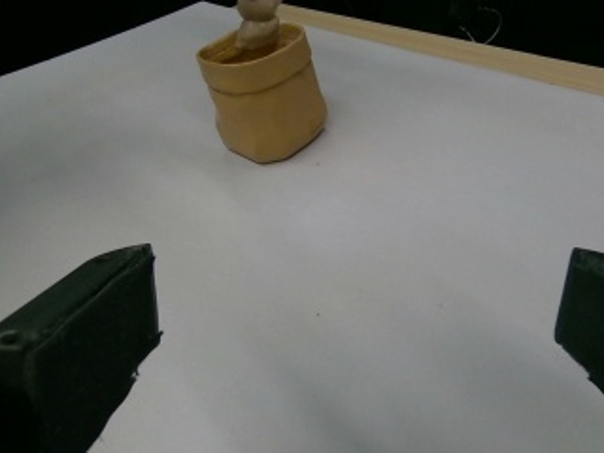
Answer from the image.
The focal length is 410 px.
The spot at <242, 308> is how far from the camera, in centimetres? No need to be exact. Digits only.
22
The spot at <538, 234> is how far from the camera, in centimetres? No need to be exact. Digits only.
22
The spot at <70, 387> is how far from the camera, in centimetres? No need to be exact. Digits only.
6
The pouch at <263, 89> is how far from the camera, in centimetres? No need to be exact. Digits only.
27
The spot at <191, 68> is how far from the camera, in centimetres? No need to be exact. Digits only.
46
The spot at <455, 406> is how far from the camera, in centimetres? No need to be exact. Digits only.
16
